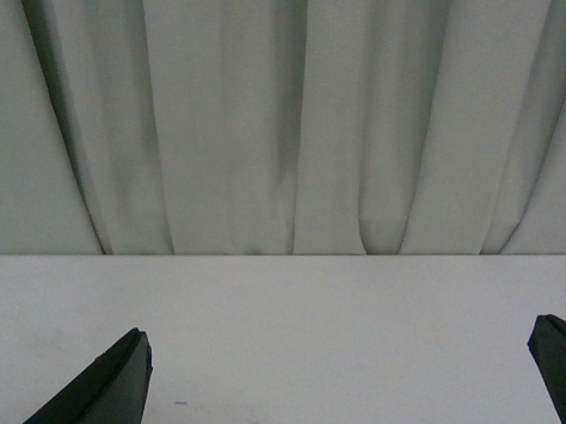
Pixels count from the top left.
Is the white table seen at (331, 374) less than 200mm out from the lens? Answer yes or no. No
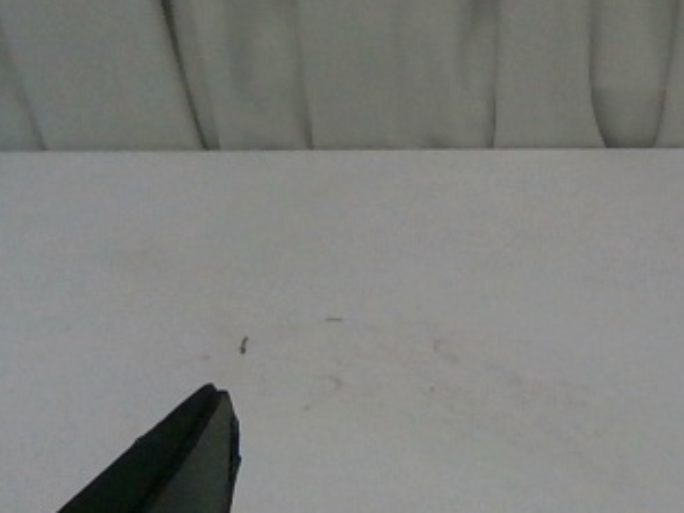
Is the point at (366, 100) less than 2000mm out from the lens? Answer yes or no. Yes
